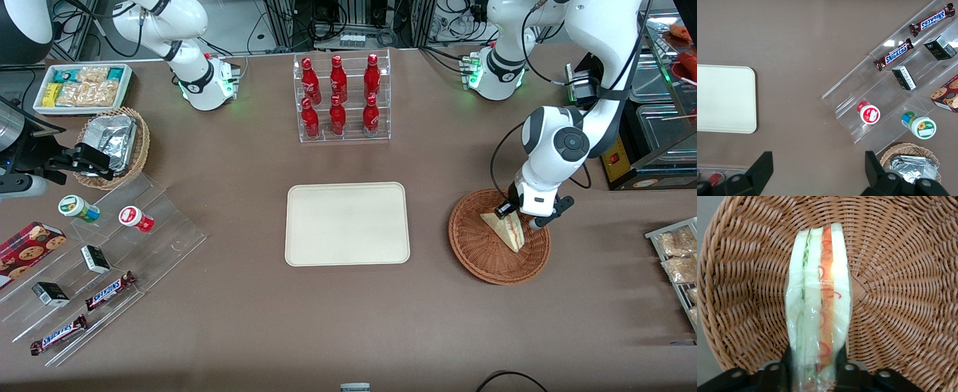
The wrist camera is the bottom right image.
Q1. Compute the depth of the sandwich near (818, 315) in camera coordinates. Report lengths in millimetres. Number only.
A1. 145

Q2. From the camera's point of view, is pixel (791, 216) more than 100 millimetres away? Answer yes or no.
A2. Yes.

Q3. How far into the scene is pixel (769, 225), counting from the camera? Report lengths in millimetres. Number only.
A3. 218

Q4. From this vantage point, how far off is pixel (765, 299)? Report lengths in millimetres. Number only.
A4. 236

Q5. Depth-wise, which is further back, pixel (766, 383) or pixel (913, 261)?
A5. pixel (913, 261)

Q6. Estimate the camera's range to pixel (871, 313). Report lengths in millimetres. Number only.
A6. 240

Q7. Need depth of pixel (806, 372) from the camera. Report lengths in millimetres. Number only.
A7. 136

